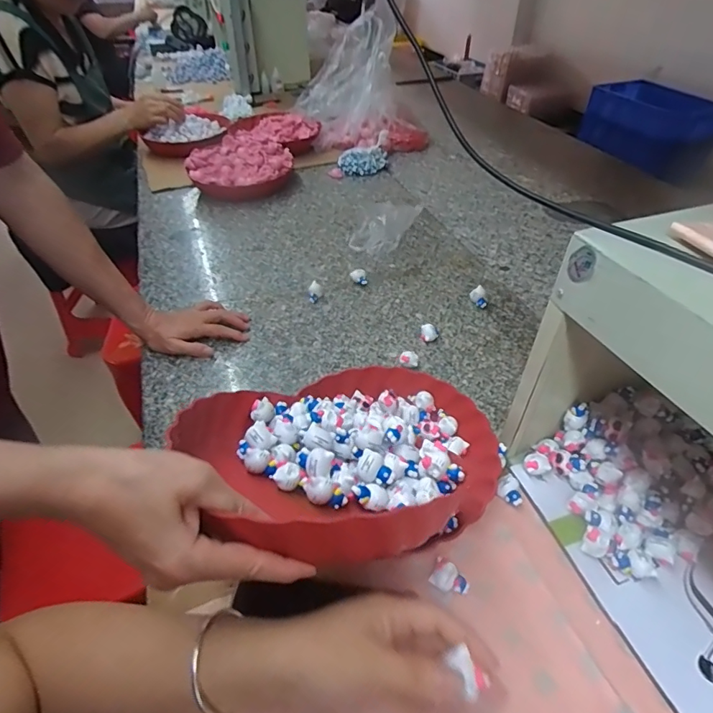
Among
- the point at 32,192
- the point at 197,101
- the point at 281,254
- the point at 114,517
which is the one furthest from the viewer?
the point at 197,101

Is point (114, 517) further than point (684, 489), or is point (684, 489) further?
point (684, 489)

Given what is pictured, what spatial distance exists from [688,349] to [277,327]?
1.797 feet

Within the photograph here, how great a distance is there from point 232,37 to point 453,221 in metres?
0.986

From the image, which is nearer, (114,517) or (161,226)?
(114,517)

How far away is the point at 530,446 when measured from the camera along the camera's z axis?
523 mm

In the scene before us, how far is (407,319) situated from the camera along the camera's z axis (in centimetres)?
74.1

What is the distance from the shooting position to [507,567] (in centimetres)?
44.6

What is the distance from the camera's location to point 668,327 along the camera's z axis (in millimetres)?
297

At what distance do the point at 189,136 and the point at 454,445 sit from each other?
3.658 feet

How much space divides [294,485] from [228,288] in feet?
1.642

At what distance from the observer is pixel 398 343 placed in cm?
70.1

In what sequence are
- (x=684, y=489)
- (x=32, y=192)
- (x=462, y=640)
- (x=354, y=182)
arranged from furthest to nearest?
(x=354, y=182) > (x=32, y=192) > (x=684, y=489) > (x=462, y=640)

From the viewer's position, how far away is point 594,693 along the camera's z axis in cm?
36.3

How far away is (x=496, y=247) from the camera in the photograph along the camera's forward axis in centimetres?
89.6

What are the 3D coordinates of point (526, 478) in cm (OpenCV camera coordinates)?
(18.4, 13.2, 50.5)

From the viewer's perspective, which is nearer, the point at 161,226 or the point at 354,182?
the point at 161,226

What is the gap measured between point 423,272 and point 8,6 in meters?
0.978

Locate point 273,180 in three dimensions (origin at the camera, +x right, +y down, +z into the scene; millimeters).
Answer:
(-184, -391, 1033)

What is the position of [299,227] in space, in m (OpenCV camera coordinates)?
(-0.118, -0.266, 0.963)

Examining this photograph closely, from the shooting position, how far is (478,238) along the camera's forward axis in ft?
3.020

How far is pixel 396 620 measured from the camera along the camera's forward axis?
11.57 inches

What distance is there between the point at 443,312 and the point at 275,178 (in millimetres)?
531
